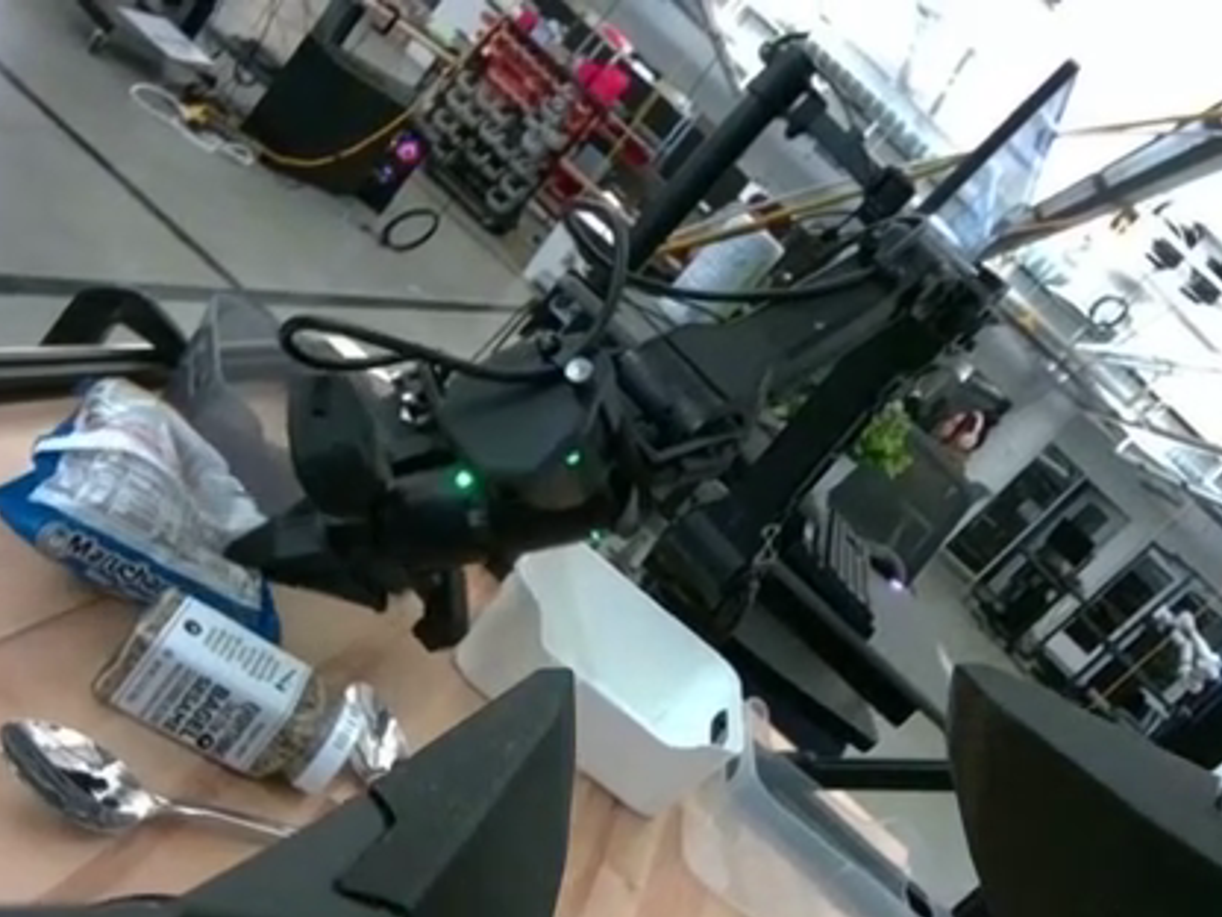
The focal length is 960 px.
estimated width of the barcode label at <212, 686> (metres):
0.062
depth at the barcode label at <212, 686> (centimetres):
40.6
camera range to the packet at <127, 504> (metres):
0.436
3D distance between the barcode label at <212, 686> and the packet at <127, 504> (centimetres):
10.1
